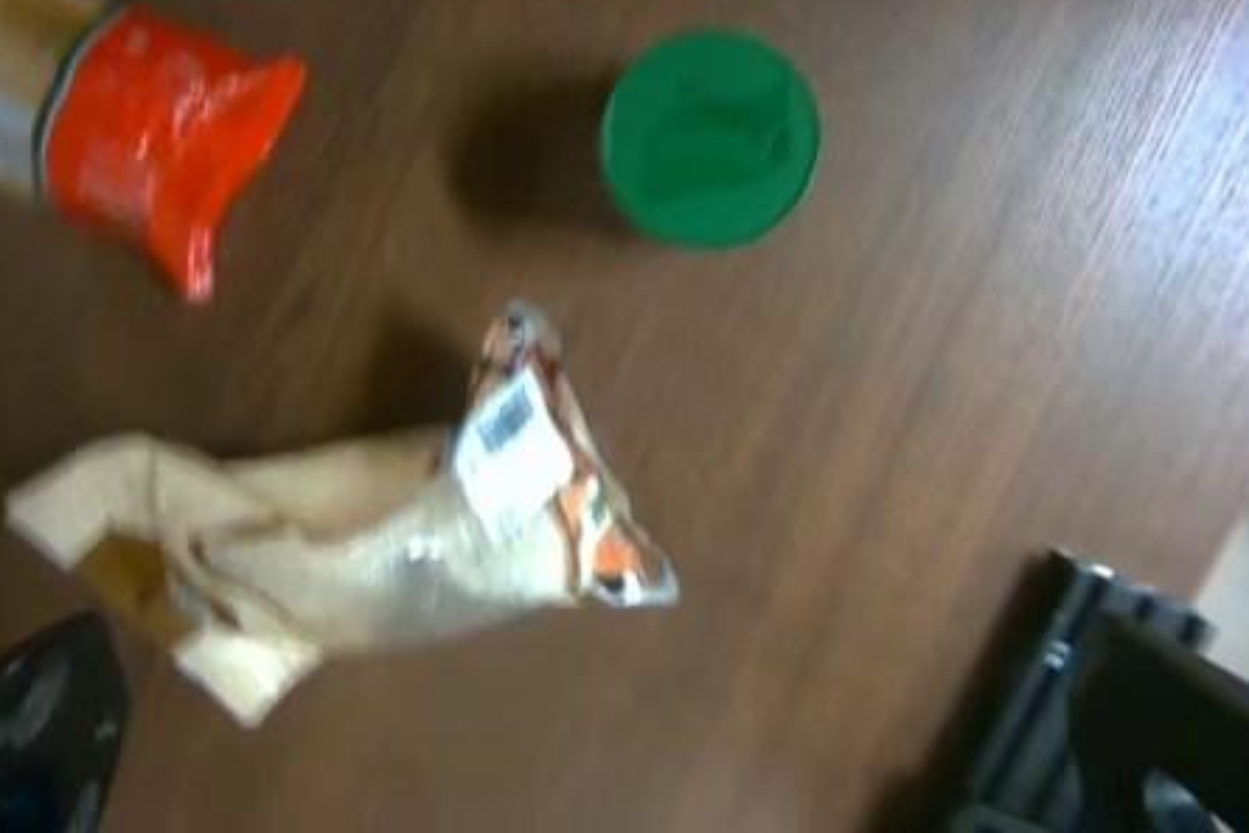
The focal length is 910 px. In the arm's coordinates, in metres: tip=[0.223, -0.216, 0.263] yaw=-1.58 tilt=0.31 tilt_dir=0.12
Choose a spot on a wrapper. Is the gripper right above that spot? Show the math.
Wrapper: pixel (374, 542)
Going straight down, the gripper lands at: (637, 333)
Error right in the picture ≈ -0.083 m
Error up in the picture ≈ -0.061 m
Picture right, in the arm's axes = (cos(yaw), sin(yaw)) = (cos(-1.58), sin(-1.58)) = (-0.009, -1.000)
Picture up, in the arm's axes = (-sin(yaw), cos(yaw)) = (1.000, -0.009)
Move = error right × picture right + error up × picture up = -0.083 × (-0.009, -1.000) + (-0.061) × (1.000, -0.009) = (-0.060, 0.084) m
Goal = tip + move = (0.223, -0.216) + (-0.060, 0.084) = (0.163, -0.132) m
Distance to move = √((-0.060)² + 0.084²) = 0.103 m
Lined up (within 0.02 m)? 0.103 ≥ 0.02, so no
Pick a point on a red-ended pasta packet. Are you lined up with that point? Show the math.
Red-ended pasta packet: pixel (169, 113)
Going straight down, the gripper lands at: (637, 333)
Error right in the picture ≈ -0.170 m
Error up in the picture ≈ 0.082 m
Picture right, in the arm's axes = (cos(yaw), sin(yaw)) = (cos(-1.58), sin(-1.58)) = (-0.009, -1.000)
Picture up, in the arm's axes = (-sin(yaw), cos(yaw)) = (1.000, -0.009)
Move = error right × picture right + error up × picture up = -0.170 × (-0.009, -1.000) + 0.082 × (1.000, -0.009) = (0.084, 0.169) m
Goal = tip + move = (0.223, -0.216) + (0.084, 0.169) = (0.307, -0.047) m
Distance to move = √(0.084² + 0.169²) = 0.189 m
Lined up (within 0.02 m)? 0.189 ≥ 0.02, so no
